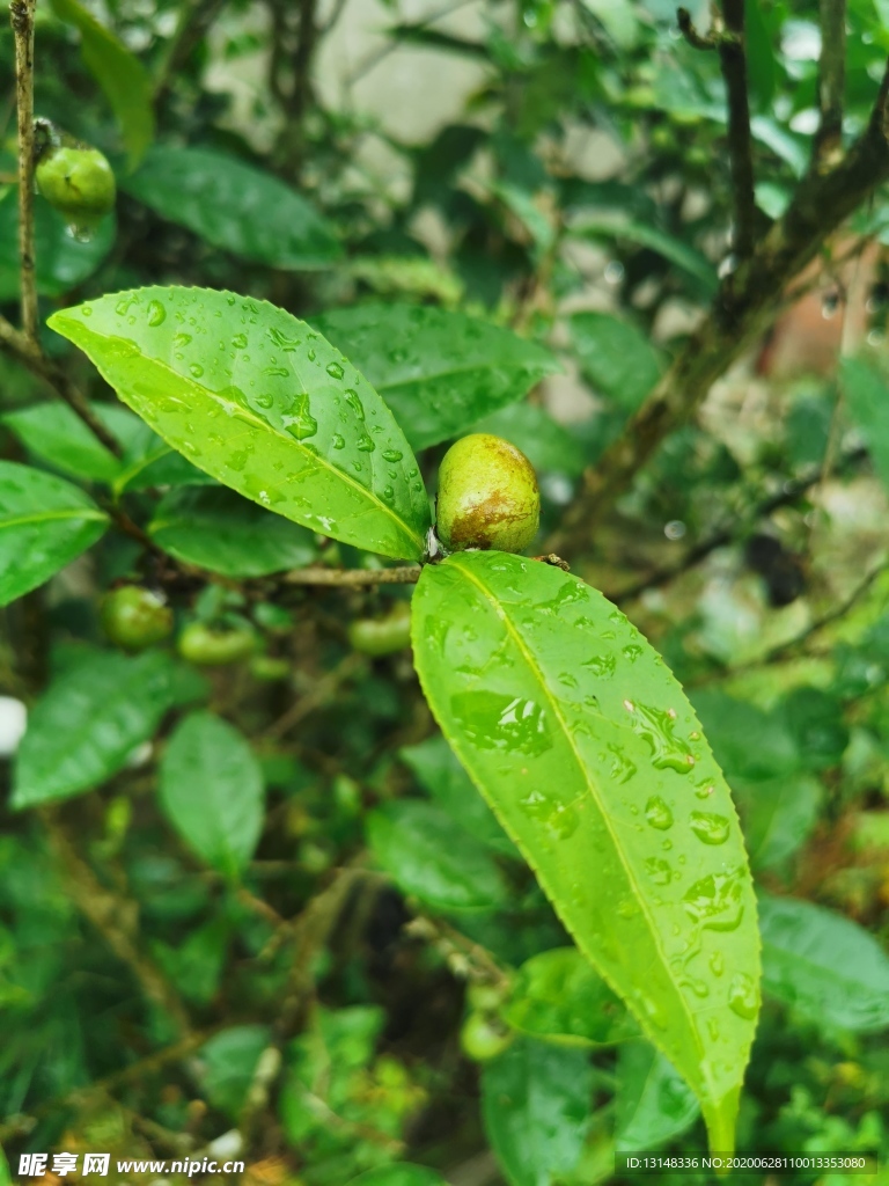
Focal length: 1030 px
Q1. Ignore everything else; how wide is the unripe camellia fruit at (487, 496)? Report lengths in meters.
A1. Something like 0.017 meters.

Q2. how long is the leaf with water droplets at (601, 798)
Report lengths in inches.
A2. Maybe 3.6 inches.

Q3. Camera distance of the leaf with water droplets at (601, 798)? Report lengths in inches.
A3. The depth is 5.7 inches.

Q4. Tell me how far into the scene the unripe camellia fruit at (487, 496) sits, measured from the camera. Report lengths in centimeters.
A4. Close to 17.5 centimeters.

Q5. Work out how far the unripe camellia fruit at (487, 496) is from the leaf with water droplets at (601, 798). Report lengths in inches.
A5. approx 2.2 inches

